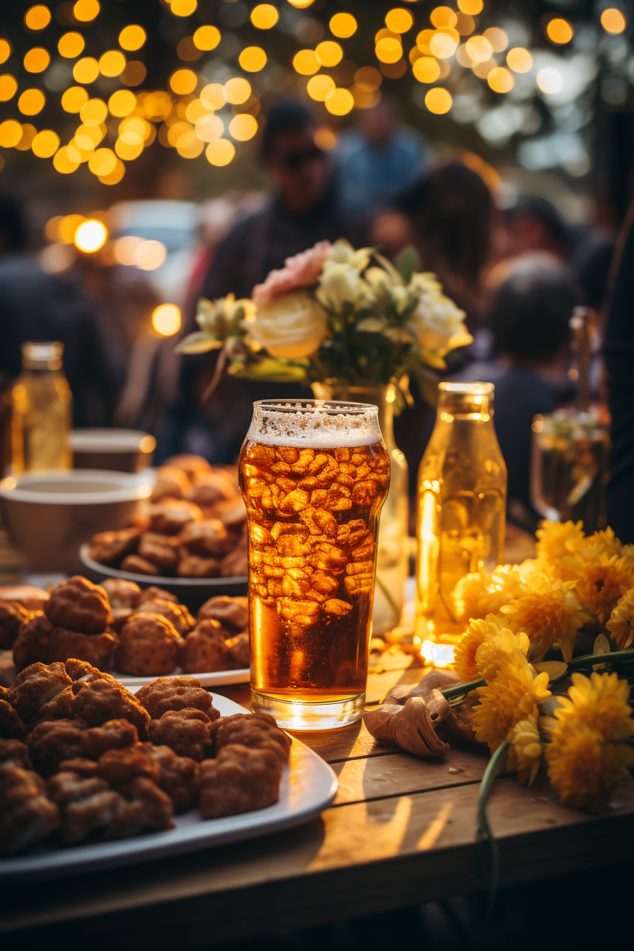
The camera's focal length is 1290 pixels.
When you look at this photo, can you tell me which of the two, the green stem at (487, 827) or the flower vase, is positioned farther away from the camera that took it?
the flower vase
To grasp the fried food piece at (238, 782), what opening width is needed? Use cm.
3.7 cm
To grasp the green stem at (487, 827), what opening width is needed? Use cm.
0.5 cm
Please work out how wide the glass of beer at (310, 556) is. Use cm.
6.1 cm
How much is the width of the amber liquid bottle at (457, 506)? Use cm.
5.2 cm
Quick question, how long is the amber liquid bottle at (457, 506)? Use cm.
16.1 cm
